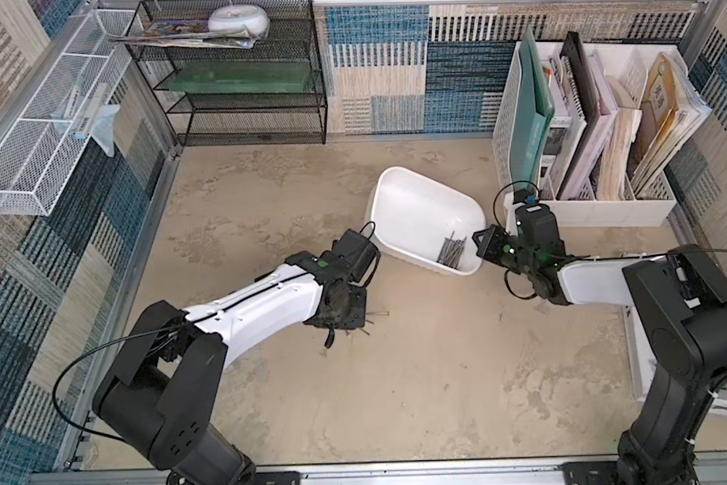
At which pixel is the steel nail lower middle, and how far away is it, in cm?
(387, 359), 90.1 cm
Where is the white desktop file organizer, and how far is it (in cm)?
(587, 135), 86.9 cm
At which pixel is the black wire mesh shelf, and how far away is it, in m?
(223, 71), 1.089 m
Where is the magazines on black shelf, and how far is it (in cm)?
(240, 28), 80.3 cm
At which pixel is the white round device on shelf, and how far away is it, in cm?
(231, 18), 91.1 cm
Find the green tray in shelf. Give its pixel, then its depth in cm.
(244, 78), 96.3 cm
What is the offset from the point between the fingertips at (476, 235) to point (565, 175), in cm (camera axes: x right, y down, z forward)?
16.4, -11.9, -4.3
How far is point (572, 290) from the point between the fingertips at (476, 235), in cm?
30.6
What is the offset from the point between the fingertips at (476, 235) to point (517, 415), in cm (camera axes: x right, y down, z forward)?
3.8, 28.0, -17.5
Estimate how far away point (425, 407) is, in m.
0.839
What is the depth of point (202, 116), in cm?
120.8
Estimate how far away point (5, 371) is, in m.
0.730
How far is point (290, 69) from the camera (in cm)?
108.0
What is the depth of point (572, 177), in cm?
95.3
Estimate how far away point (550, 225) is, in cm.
78.3
